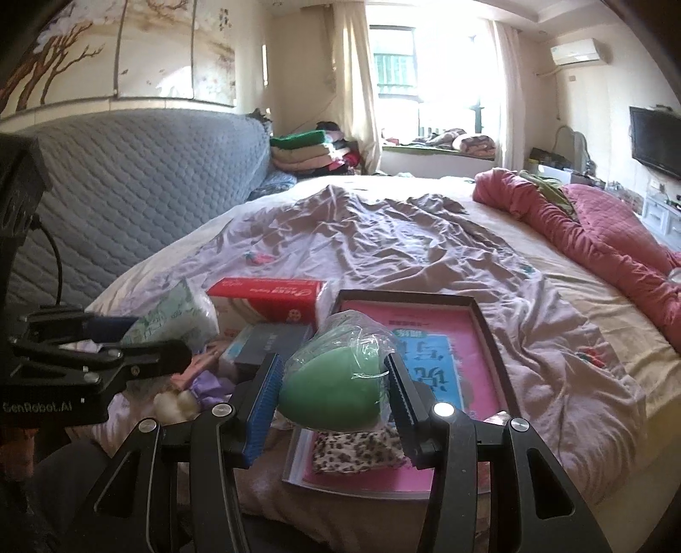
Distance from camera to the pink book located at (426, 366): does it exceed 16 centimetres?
yes
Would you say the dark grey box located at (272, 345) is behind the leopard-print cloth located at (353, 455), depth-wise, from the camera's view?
yes
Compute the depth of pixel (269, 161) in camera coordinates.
About 171.6 centimetres from the camera.
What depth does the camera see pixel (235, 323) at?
It's 35.1 centimetres away.
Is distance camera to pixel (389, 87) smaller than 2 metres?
no
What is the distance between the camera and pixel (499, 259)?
I'd say 54.8 centimetres.
